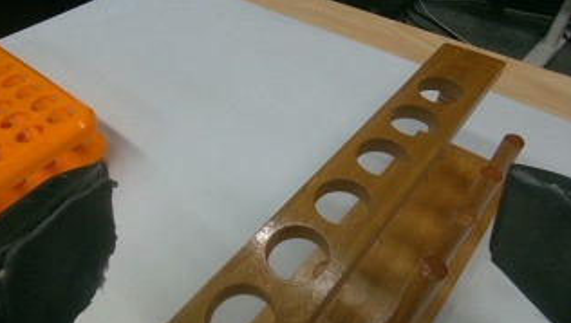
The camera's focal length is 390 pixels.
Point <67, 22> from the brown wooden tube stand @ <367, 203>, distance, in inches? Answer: My estimate is 17.7 inches.
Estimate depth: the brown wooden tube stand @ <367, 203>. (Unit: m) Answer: Maybe 0.157 metres.
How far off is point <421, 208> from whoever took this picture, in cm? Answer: Depth: 24.1 centimetres.
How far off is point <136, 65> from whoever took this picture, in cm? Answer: Approximately 38.0 centimetres.
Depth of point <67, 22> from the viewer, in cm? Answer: Its depth is about 44.7 centimetres.
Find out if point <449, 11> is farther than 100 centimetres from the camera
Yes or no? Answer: yes
